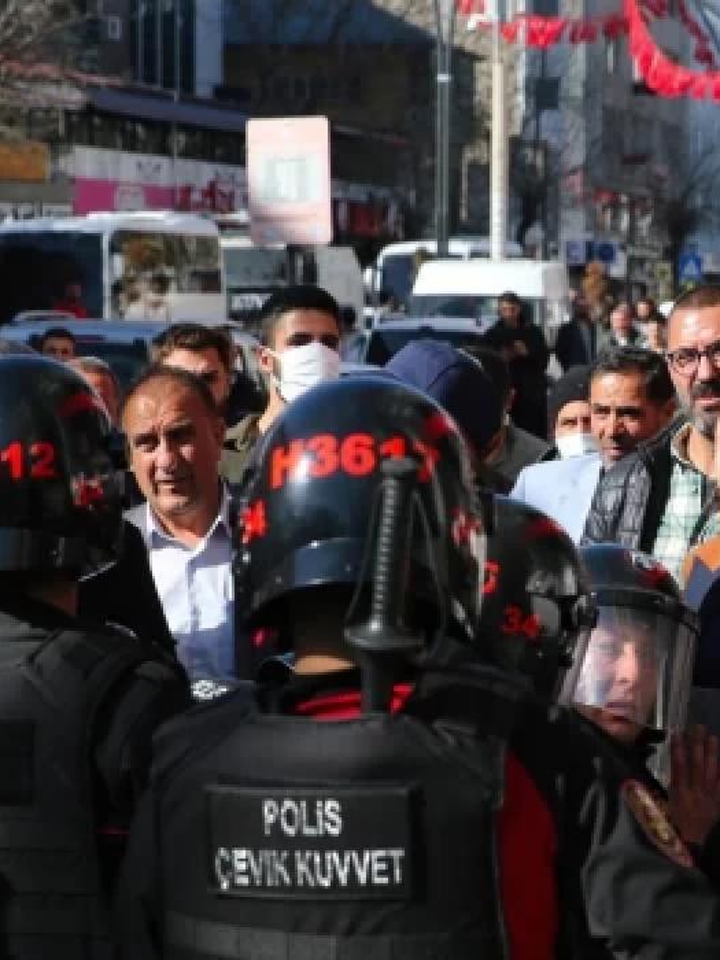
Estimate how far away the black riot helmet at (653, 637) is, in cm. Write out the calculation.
Opposite edges: (650, 561), (635, 741)
True size ≈ 29.1 cm
Size in the image = √((650 − 635)² + (741 − 561)²) = 181 px
Focal length ≈ 2570 px
Distance = focal length × true size / size in the image = 2570 × 29.1 / 181 = 413.2 cm
